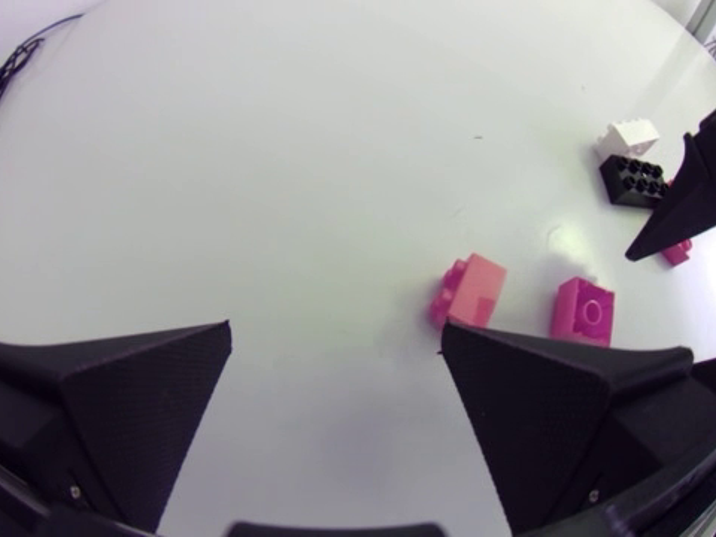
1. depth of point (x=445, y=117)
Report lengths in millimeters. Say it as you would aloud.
two hundred eight millimetres
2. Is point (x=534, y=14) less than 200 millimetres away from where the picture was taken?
no
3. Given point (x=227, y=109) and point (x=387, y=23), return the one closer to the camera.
point (x=227, y=109)
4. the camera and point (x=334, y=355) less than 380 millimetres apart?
yes
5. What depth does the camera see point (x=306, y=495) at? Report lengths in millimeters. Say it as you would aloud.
one hundred forty millimetres
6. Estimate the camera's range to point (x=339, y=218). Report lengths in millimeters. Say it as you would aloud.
one hundred eighty-four millimetres
